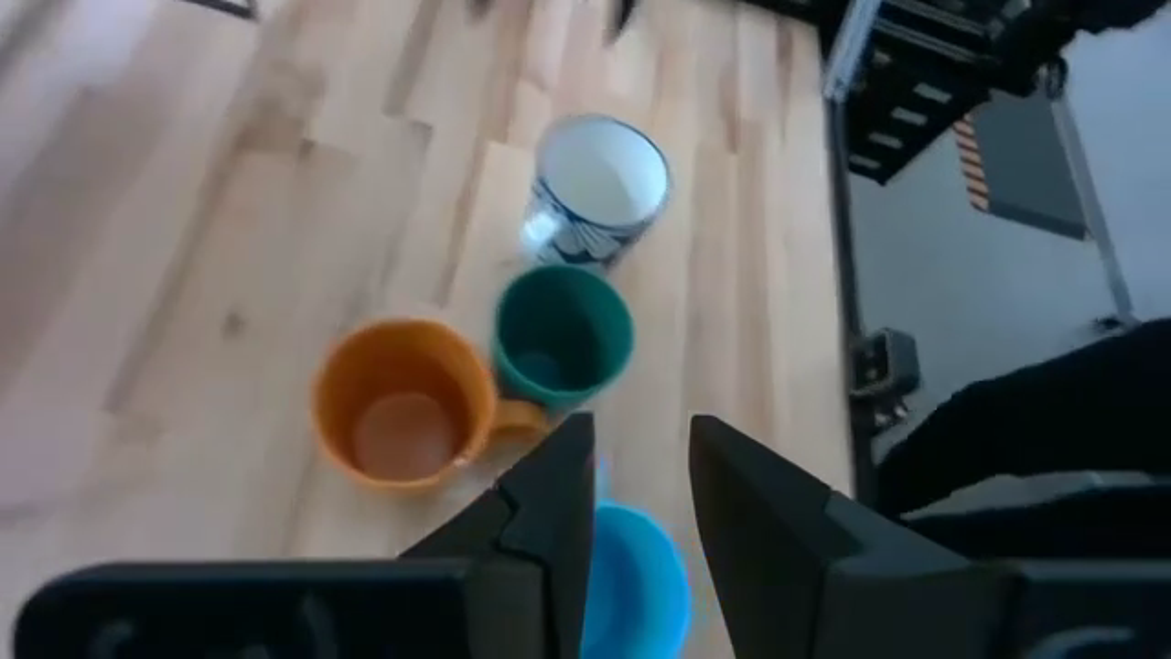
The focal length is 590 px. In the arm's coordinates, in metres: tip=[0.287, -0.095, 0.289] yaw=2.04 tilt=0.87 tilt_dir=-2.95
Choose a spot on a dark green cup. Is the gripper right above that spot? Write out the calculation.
Dark green cup: pixel (562, 341)
Where the gripper would land: (464, 578)
Offset right in the picture ≈ 0.048 m
Offset up in the picture ≈ 0.148 m
Picture right, in the arm's axes = (cos(yaw), sin(yaw)) = (cos(2.04), sin(2.04)) = (-0.452, 0.892)
Picture up, in the arm's axes = (-sin(yaw), cos(yaw)) = (-0.892, -0.452)
Move = offset right · picture right + offset up · picture up = 0.048 · (-0.452, 0.892) + 0.148 · (-0.892, -0.452) = (-0.154, -0.024) m
Target = tip + move = (0.287, -0.095) + (-0.154, -0.024) = (0.133, -0.119) m
Length of the move = √((-0.154)² + (-0.024)²) = 0.156 m
Lined up (within 0.02 m)? 0.156 ≥ 0.02, so no
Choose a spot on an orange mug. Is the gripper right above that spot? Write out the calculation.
Orange mug: pixel (412, 412)
Where the gripper would land: (464, 578)
Offset right in the picture ≈ -0.043 m
Offset up in the picture ≈ 0.097 m
Picture right, in the arm's axes = (cos(yaw), sin(yaw)) = (cos(2.04), sin(2.04)) = (-0.452, 0.892)
Picture up, in the arm's axes = (-sin(yaw), cos(yaw)) = (-0.892, -0.452)
Move = offset right · picture right + offset up · picture up = -0.043 · (-0.452, 0.892) + 0.097 · (-0.892, -0.452) = (-0.067, -0.082) m
Target = tip + move = (0.287, -0.095) + (-0.067, -0.082) = (0.220, -0.177) m
Length of the move = √((-0.067)² + (-0.082)²) = 0.106 m
Lined up (within 0.02 m)? 0.106 ≥ 0.02, so no
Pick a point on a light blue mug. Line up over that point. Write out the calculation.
Light blue mug: pixel (635, 625)
Where the gripper would land: (464, 578)
Offset right in the picture ≈ 0.090 m
Offset up in the picture ≈ -0.026 m
Picture right, in the arm's axes = (cos(yaw), sin(yaw)) = (cos(2.04), sin(2.04)) = (-0.452, 0.892)
Picture up, in the arm's axes = (-sin(yaw), cos(yaw)) = (-0.892, -0.452)
Move = offset right · picture right + offset up · picture up = 0.090 · (-0.452, 0.892) + (-0.026) · (-0.892, -0.452) = (-0.017, 0.092) m
Target = tip + move = (0.287, -0.095) + (-0.017, 0.092) = (0.270, -0.003) m
Length of the move = √((-0.017)² + 0.092²) = 0.094 m
Lined up already (within 0.02 m)? 0.094 ≥ 0.02, so no
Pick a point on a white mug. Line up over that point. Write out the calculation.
White mug: pixel (604, 174)
Where the gripper would land: (464, 578)
Offset right in the picture ≈ 0.052 m
Offset up in the picture ≈ 0.226 m
Picture right, in the arm's axes = (cos(yaw), sin(yaw)) = (cos(2.04), sin(2.04)) = (-0.452, 0.892)
Picture up, in the arm's axes = (-sin(yaw), cos(yaw)) = (-0.892, -0.452)
Move = offset right · picture right + offset up · picture up = 0.052 · (-0.452, 0.892) + 0.226 · (-0.892, -0.452) = (-0.225, -0.056) m
Target = tip + move = (0.287, -0.095) + (-0.225, -0.056) = (0.062, -0.151) m
Length of the move = √((-0.225)² + (-0.056)²) = 0.232 m
Lined up already (within 0.02 m)? 0.232 ≥ 0.02, so no
